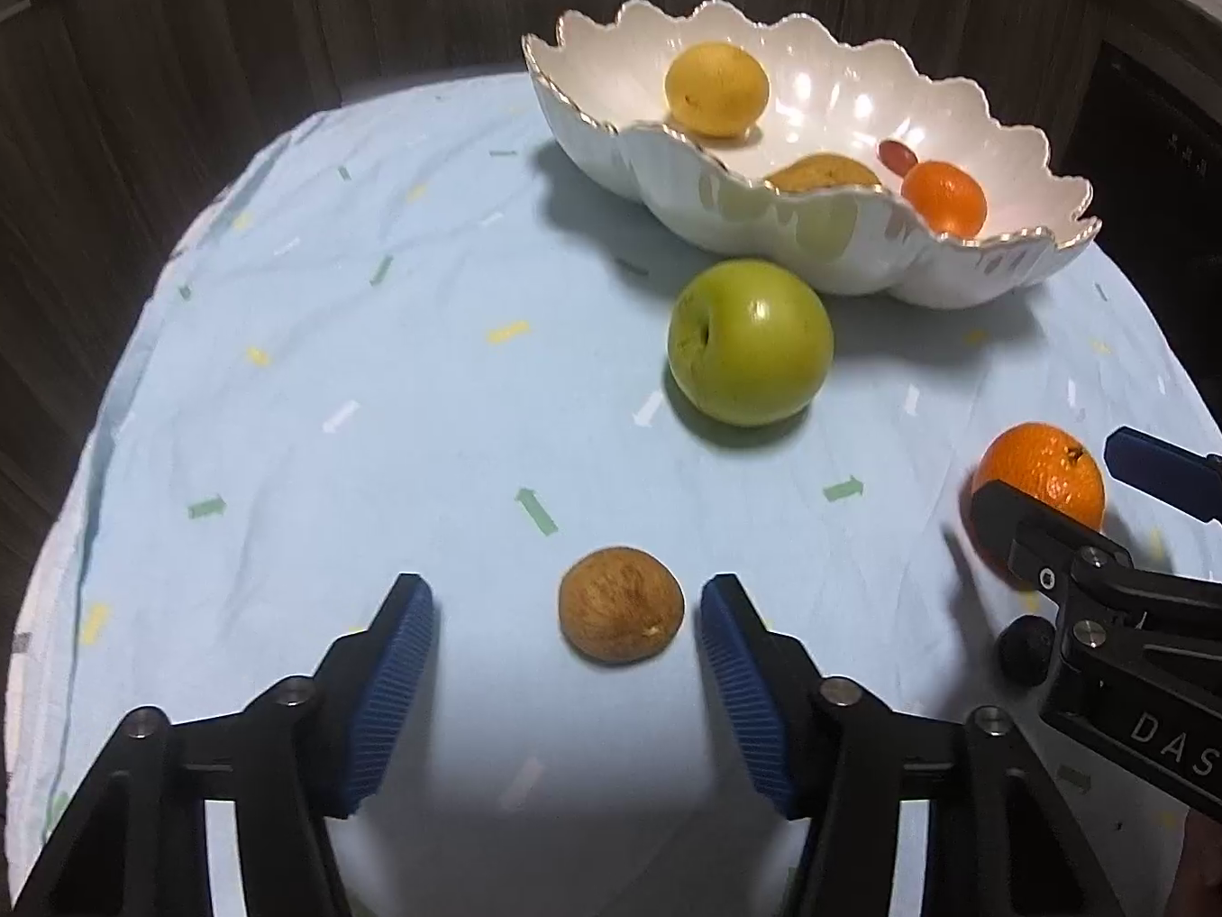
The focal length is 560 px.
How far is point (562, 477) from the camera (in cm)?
15.2
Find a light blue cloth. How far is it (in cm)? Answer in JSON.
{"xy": [409, 324], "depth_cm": 18.7}
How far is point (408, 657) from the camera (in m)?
0.101
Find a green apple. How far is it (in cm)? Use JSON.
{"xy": [750, 335], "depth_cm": 13.3}
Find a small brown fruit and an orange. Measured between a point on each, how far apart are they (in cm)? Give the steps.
Small brown fruit: at (619, 604), depth ≈ 11.0 cm
Orange: at (940, 189), depth ≈ 19.0 cm
Offset across the image ≈ 21.7 cm
Depth offset = 19.0 - 11.0 = 8.0 cm
Straight-line distance = sqrt(offset across the image^2 + depth offset^2) = sqrt(21.7^2 + 8.0^2) = 23.1 cm
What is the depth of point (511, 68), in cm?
52.0
